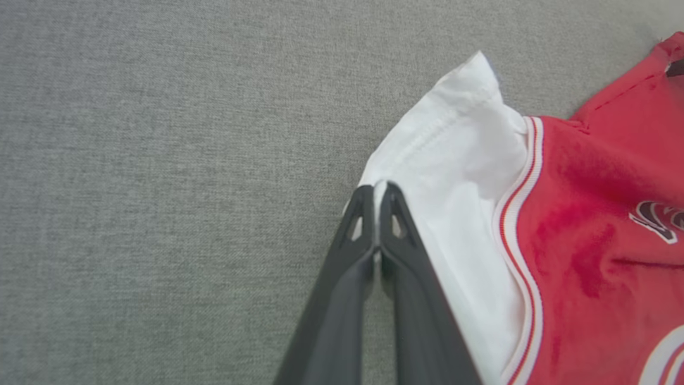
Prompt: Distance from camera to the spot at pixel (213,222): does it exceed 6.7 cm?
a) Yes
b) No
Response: a

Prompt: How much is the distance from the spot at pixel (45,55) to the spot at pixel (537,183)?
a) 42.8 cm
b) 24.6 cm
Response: b

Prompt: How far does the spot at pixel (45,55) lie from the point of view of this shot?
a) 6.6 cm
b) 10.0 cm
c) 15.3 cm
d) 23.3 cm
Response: c

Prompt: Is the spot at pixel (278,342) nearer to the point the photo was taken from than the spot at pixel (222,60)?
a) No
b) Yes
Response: b

